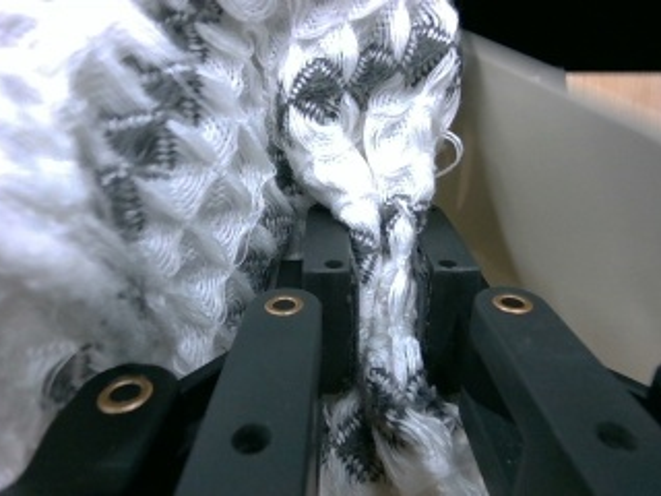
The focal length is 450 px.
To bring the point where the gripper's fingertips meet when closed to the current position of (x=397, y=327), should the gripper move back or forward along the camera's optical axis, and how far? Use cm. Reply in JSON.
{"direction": "back", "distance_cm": 2.5}

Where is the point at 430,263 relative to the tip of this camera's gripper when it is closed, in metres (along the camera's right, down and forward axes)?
(0.006, 0.001, -0.029)

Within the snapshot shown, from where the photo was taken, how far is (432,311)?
0.268 feet

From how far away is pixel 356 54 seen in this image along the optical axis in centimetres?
9.6

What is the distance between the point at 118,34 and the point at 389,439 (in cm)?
8.6

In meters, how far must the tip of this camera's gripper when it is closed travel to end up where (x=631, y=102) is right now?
0.340

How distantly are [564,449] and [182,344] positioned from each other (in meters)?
0.067

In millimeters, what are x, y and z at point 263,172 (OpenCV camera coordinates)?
(-14, -16, 96)

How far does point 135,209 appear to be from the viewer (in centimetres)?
8.1

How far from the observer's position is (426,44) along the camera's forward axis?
9.8cm

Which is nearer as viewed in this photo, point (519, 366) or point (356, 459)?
point (519, 366)

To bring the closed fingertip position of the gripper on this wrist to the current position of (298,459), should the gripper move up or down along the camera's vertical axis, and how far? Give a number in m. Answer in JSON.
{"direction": "down", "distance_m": 0.021}

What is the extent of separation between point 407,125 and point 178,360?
2.70 inches

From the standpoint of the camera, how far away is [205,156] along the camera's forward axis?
0.086 meters

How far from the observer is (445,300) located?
0.081 meters

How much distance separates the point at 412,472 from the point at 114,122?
0.082 metres

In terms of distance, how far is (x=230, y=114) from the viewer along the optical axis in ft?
0.293

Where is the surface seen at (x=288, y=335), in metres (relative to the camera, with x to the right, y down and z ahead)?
(-0.006, 0.013, 0.067)

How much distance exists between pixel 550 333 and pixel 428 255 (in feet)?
0.083

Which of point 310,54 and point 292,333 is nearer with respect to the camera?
point 292,333

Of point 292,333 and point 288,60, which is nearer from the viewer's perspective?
point 292,333

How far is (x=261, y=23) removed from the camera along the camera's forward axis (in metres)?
0.094

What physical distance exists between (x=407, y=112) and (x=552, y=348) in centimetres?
5.9

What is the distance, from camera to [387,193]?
95 mm

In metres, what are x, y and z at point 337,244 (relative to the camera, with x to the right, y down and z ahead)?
(0.001, -0.001, 0.087)
